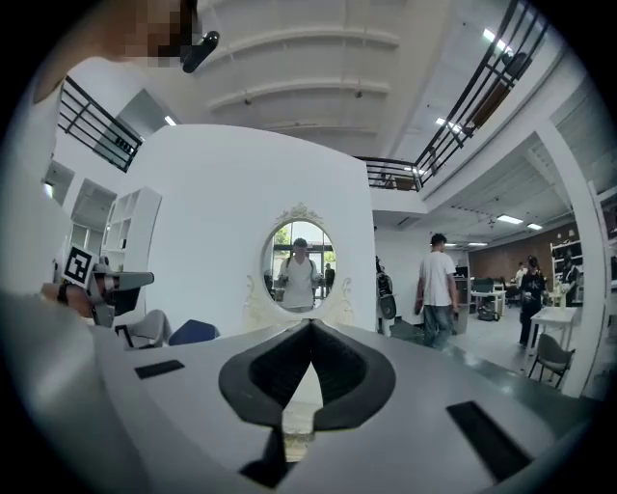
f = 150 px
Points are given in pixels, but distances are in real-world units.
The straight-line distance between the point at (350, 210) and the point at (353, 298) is 0.54 meters.
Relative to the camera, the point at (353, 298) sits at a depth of 0.78 meters.
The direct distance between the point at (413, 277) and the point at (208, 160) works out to 4.72 meters.
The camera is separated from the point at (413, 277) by 3.44 meters.
